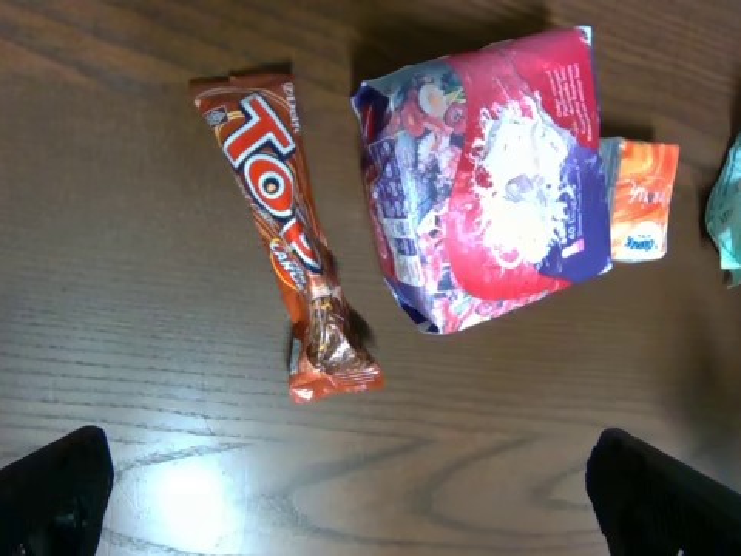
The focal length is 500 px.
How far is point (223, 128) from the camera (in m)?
0.23
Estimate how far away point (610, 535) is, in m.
0.09
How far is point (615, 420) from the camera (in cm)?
37.6
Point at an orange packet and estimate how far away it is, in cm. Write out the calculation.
Location: (246, 105)
Opposite edges: (239, 77), (335, 393)
Span in pixels = √((335 - 239)² + (393 - 77)²) = 330 px
Real span ≈ 17.0 cm
Depth = focal length × real span / span in pixels = 500 × 17.0 / 330 = 25.8 cm
